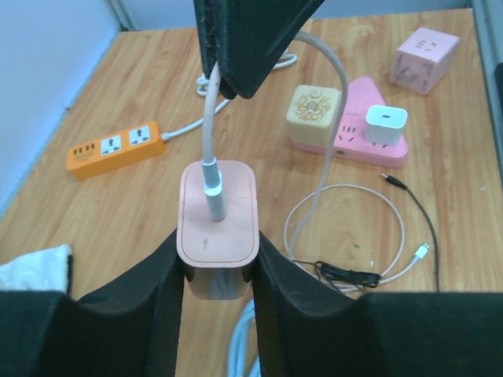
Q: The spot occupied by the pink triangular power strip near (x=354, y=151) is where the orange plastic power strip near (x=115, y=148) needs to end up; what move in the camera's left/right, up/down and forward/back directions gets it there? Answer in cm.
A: right: 34.0, then down: 1.7, then back: 10.1
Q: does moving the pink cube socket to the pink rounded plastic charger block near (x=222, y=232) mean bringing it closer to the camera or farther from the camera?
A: closer
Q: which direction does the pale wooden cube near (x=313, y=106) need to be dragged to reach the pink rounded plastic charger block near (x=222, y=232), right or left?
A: left
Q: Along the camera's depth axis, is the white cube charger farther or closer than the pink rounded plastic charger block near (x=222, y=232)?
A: farther
